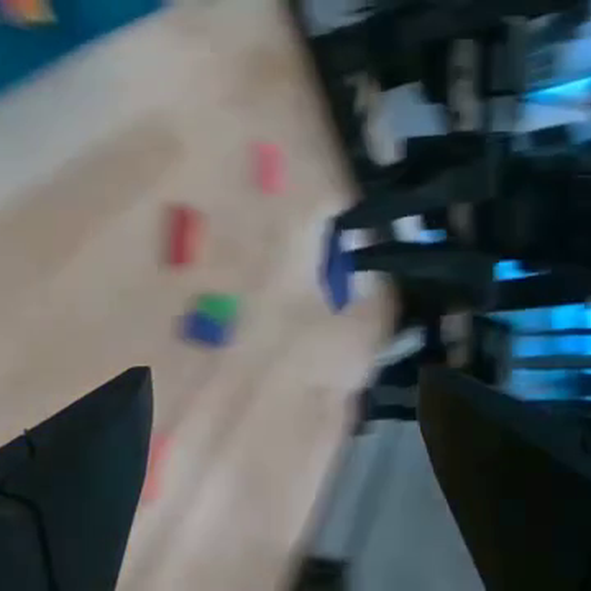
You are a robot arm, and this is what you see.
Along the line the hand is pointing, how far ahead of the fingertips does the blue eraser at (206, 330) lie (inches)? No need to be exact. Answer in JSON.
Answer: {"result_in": 12}
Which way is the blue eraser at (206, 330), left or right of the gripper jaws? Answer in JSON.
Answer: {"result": "left"}
